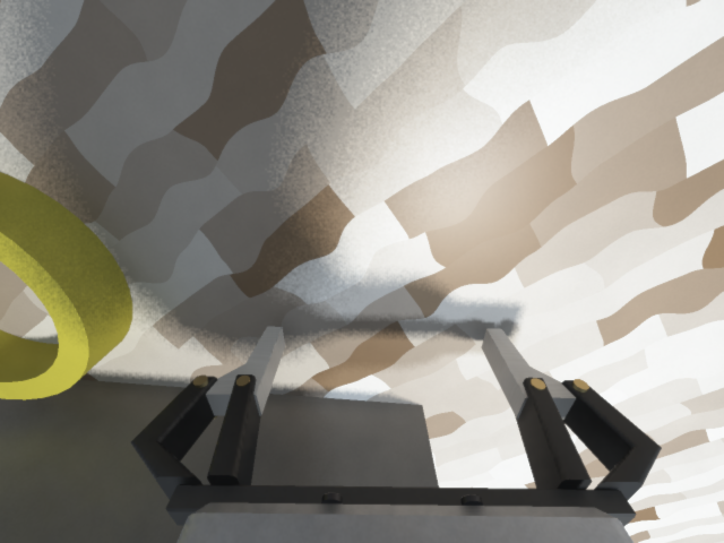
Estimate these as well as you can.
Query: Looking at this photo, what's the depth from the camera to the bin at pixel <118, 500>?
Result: 11.0 cm
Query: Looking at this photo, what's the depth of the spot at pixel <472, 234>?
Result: 11.4 cm
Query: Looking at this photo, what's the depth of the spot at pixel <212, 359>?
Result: 14.7 cm
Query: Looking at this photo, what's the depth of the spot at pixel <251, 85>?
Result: 9.2 cm
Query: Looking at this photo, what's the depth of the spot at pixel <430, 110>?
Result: 9.4 cm
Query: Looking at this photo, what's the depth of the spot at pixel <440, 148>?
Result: 10.0 cm
